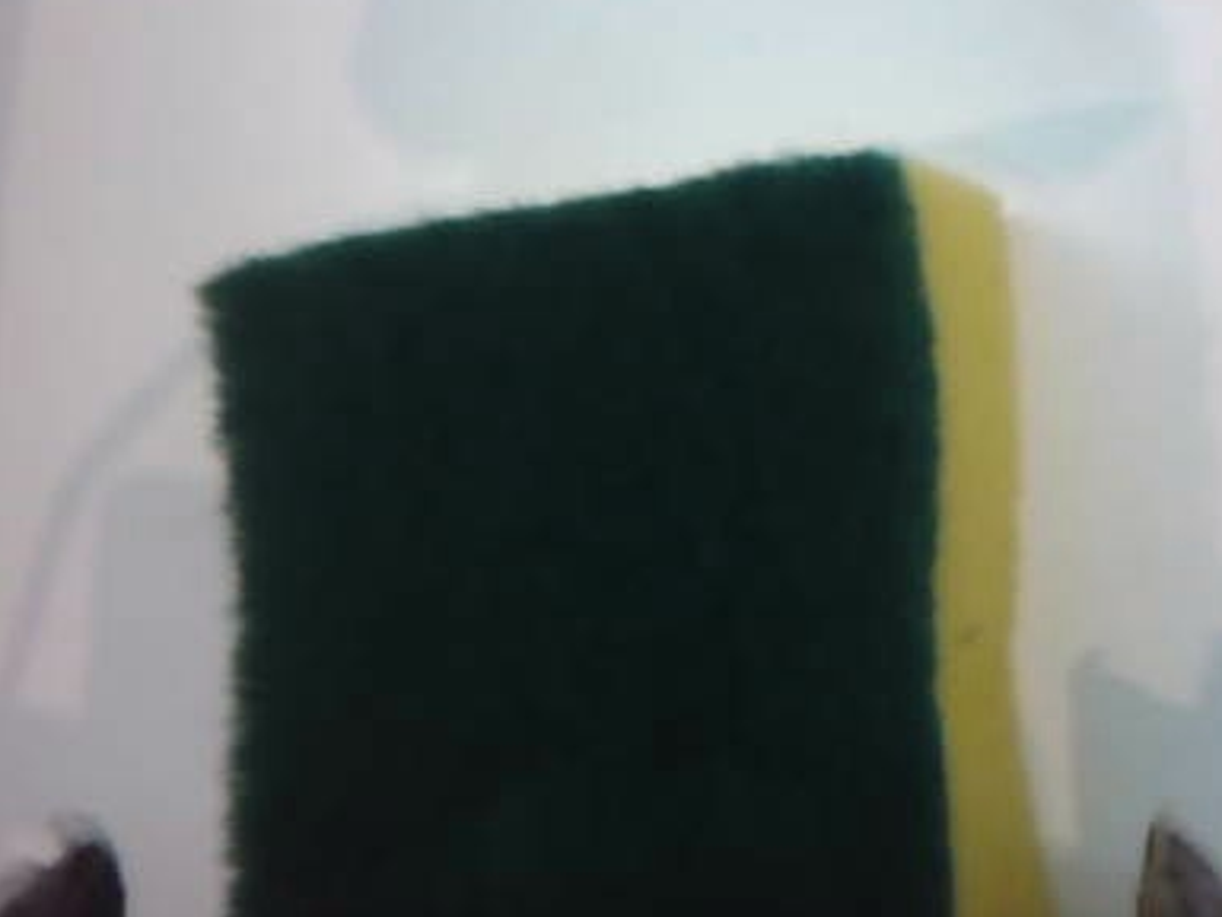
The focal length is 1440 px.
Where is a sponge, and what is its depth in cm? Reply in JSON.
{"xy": [622, 491], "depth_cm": 11.8}
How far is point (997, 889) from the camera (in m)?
0.125
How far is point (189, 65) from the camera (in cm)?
18.5
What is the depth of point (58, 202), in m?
0.192
